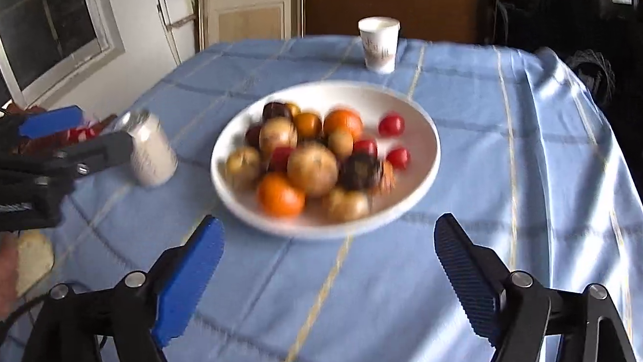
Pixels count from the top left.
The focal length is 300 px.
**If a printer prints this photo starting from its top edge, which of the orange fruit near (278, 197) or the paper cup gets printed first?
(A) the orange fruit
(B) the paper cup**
(B)

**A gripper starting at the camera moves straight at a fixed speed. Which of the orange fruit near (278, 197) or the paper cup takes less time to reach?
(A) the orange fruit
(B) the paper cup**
(A)

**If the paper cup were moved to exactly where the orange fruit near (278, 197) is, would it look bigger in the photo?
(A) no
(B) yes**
(B)

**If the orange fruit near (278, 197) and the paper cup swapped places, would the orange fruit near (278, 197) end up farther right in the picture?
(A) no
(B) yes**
(B)

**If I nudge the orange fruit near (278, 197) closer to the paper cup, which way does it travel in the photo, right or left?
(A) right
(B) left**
(A)

